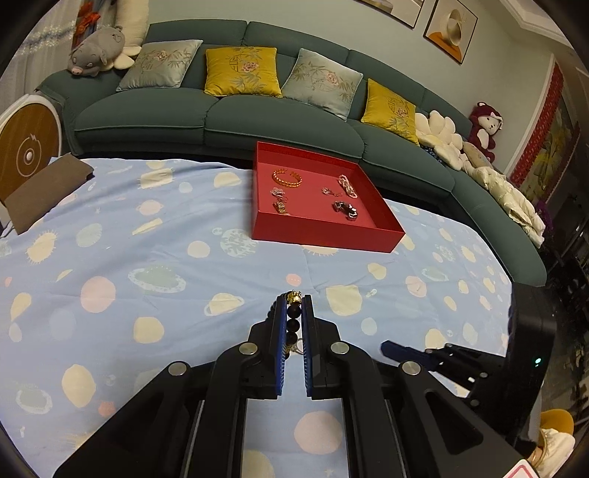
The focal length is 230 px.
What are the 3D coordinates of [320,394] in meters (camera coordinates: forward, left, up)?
(0.062, -0.009, -0.051)

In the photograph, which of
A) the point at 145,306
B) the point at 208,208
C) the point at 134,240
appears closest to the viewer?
the point at 145,306

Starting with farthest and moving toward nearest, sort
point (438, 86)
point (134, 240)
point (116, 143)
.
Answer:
point (438, 86)
point (116, 143)
point (134, 240)

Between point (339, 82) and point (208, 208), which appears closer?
point (208, 208)

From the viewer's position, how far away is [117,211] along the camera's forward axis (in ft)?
0.871

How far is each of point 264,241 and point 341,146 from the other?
77.7cm

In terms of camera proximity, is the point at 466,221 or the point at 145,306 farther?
the point at 466,221

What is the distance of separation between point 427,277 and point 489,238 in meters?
0.899

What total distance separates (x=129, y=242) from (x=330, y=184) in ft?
1.298

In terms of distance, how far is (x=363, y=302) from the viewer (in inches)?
10.97

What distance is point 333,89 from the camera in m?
1.077

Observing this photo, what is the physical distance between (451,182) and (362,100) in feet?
2.474

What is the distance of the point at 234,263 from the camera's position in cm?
27.1

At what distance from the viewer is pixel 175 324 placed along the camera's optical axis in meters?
0.192

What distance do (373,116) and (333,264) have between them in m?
1.232

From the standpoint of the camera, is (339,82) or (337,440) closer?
(337,440)

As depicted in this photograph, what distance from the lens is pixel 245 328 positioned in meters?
0.213

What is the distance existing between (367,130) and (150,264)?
118.3 centimetres

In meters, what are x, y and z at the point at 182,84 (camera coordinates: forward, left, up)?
(0.964, 0.630, 0.877)

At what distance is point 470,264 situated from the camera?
444mm

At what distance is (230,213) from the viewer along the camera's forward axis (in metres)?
0.328

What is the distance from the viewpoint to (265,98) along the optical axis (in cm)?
98.7

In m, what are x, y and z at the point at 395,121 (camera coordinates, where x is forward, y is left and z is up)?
(1.175, -0.614, 0.723)
